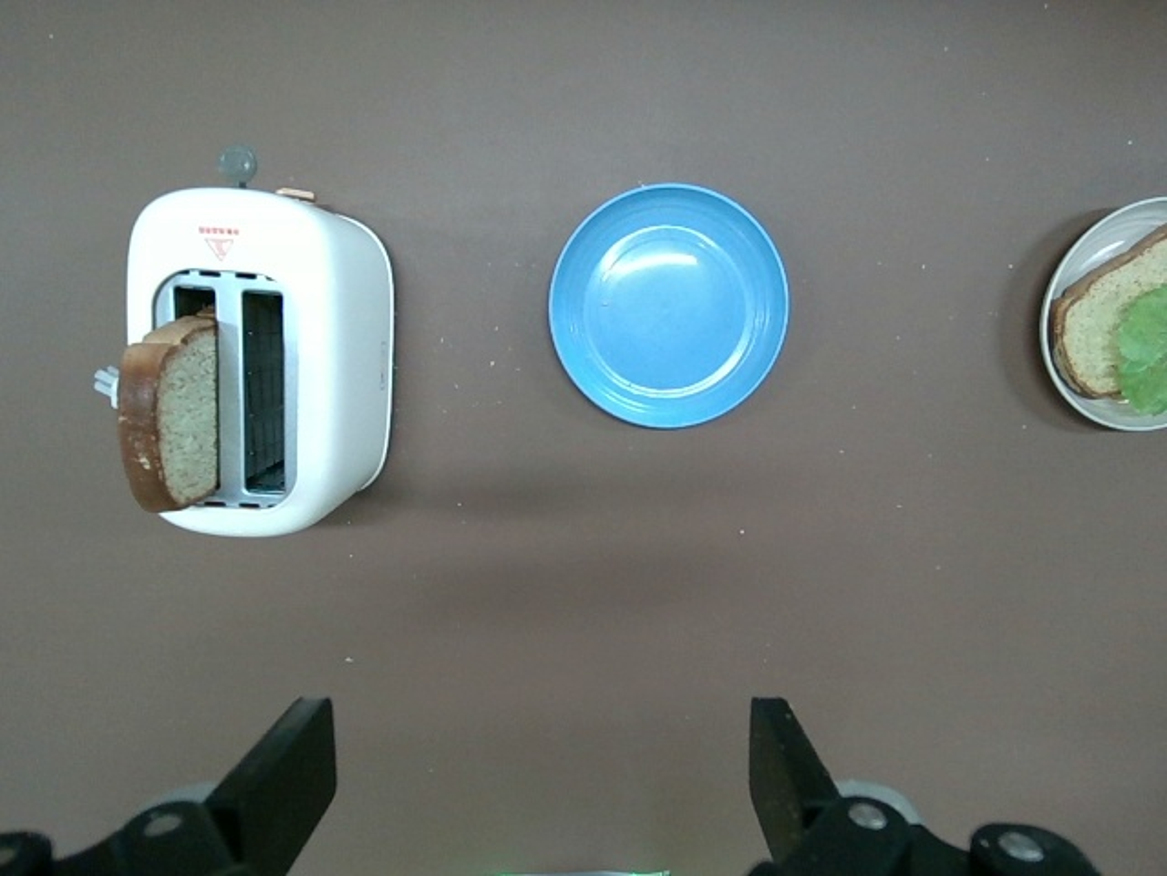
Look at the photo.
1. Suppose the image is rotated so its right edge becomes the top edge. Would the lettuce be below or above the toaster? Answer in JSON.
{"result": "above"}
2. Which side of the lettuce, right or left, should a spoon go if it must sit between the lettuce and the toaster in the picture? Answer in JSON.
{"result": "left"}
